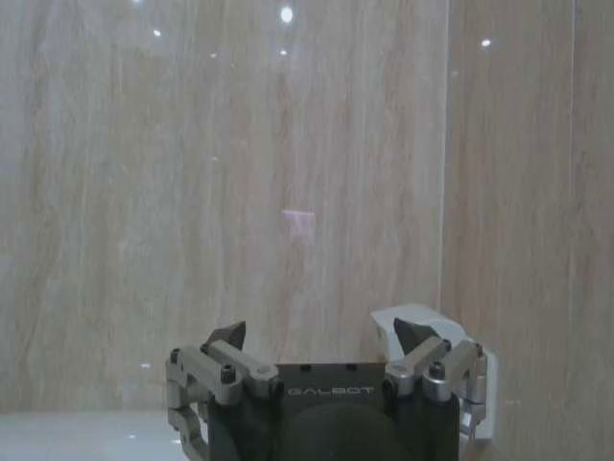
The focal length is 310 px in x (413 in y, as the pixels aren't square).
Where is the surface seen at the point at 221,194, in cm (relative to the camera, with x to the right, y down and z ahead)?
(-15.3, -5.2, 54.1)

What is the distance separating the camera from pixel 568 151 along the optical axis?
1.130 ft

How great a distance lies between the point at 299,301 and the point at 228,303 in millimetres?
121

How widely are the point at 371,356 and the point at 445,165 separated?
0.297m

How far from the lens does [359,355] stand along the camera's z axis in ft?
1.759

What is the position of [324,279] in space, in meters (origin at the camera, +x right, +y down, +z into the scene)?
(0.028, 0.058, 0.545)

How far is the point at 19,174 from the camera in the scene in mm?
506

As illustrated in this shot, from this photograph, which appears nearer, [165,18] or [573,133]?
[573,133]

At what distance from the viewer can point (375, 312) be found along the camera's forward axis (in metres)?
0.521

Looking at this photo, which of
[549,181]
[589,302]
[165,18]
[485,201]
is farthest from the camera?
[165,18]

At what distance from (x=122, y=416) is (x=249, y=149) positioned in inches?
14.07

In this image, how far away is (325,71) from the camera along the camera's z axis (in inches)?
22.47

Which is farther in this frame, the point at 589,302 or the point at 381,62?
the point at 381,62

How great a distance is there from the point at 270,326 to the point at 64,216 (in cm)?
36.6

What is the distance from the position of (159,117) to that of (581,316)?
2.053 feet

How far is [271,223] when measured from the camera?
54.5 cm

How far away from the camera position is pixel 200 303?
0.529 m

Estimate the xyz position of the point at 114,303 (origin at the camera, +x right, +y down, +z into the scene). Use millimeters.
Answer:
(-324, 86, 516)

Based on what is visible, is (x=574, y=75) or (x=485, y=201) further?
(x=485, y=201)

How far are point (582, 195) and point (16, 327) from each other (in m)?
0.786

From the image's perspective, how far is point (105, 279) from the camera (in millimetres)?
516

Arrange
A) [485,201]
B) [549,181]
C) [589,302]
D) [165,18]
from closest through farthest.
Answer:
[589,302], [549,181], [485,201], [165,18]

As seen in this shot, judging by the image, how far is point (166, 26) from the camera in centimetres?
54.5
